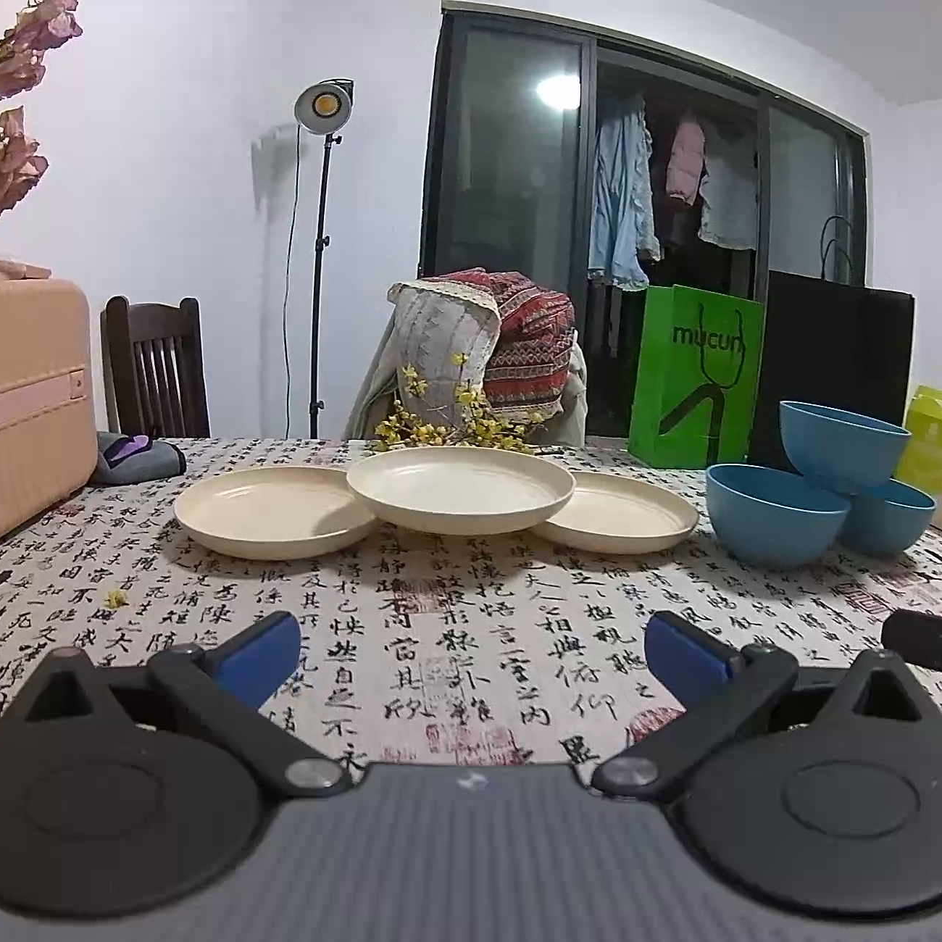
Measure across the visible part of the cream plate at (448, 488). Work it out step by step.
Actual span: about 19.1 cm
Edge pixels: (353, 490), (572, 490)
Apparent span = 572 - 353 = 219 px
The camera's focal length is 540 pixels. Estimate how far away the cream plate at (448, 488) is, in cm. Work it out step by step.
Depth = focal length * actual span / apparent span = 540 * 19.1 / 219 = 47.1 cm
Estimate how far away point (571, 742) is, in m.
0.25
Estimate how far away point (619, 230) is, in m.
2.58
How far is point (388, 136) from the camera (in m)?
1.76
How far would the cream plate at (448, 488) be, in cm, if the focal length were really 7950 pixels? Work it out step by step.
Depth = focal length * actual span / apparent span = 7950 * 19.1 / 219 = 693.4 cm
